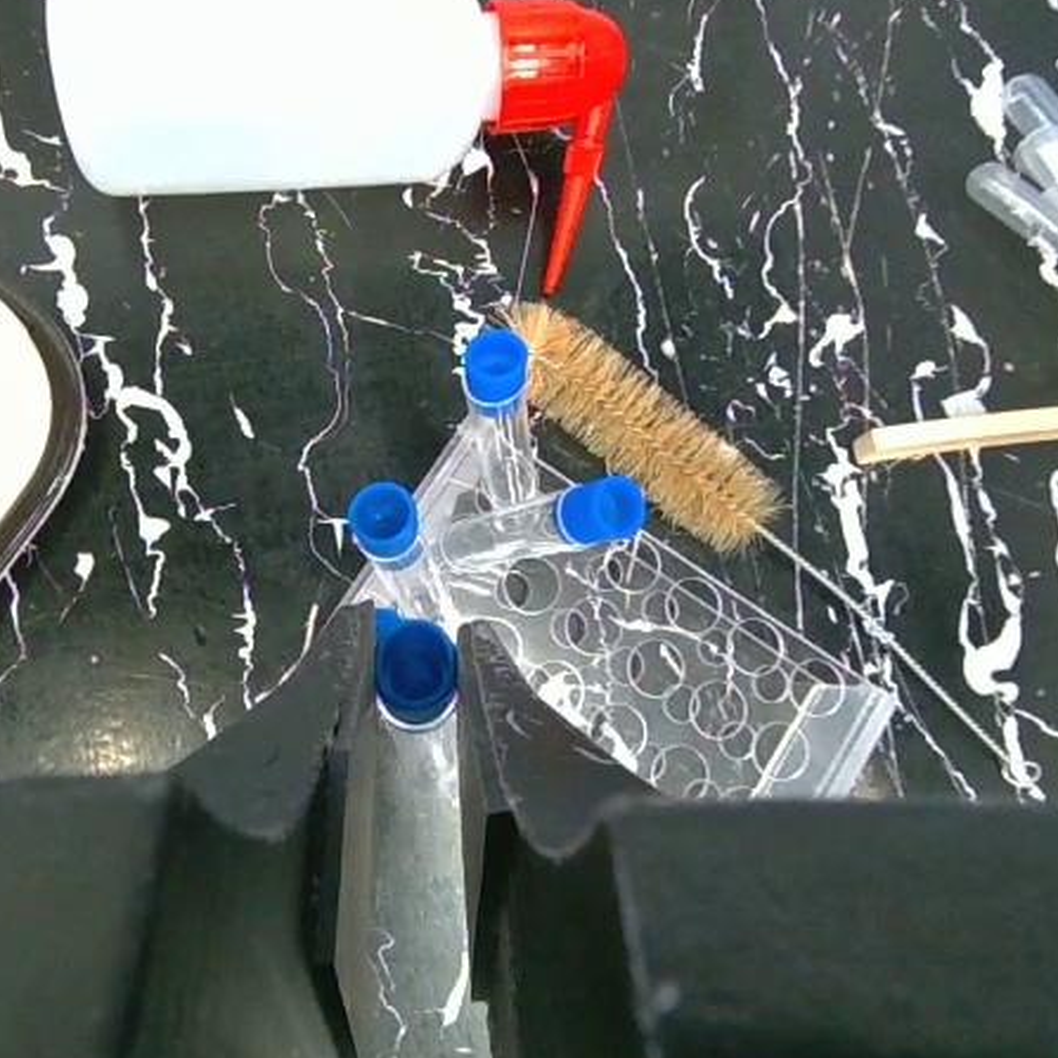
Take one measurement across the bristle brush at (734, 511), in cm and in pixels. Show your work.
Physical span ≈ 16.4 cm
Edge pixels: (505, 321), (931, 675)
Span in pixels = sqrt((931 - 505)^2 + (675 - 321)^2) = 554 px
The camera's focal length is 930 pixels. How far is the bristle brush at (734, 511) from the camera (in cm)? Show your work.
Depth = focal length * physical span / span in pixels = 930 * 16.4 / 554 = 27.5 cm
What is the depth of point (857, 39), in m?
0.301
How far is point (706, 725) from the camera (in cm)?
26.0
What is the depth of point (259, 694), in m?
0.253
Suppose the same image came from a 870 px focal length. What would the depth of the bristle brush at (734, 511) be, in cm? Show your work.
Depth = focal length * physical span / span in pixels = 870 * 16.4 / 554 = 25.8 cm
